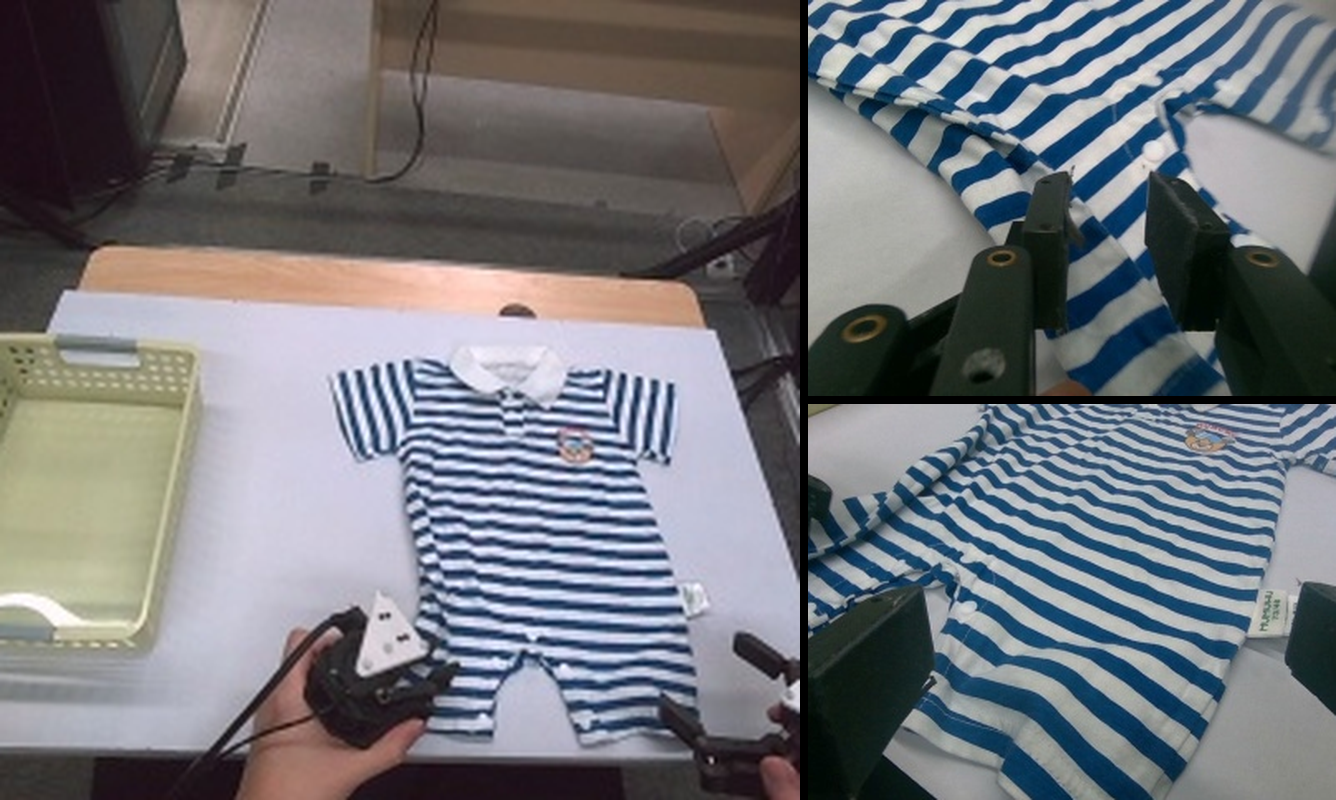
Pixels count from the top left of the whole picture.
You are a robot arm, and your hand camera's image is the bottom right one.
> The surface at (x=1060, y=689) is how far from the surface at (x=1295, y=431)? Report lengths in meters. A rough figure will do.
Close to 0.30m.
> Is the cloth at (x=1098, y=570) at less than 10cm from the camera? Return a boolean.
false
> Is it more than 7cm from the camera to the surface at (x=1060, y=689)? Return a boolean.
true
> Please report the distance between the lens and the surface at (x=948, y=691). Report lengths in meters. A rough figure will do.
Looks like 0.16m.
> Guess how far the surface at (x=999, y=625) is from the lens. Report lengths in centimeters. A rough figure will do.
I'd say 18cm.
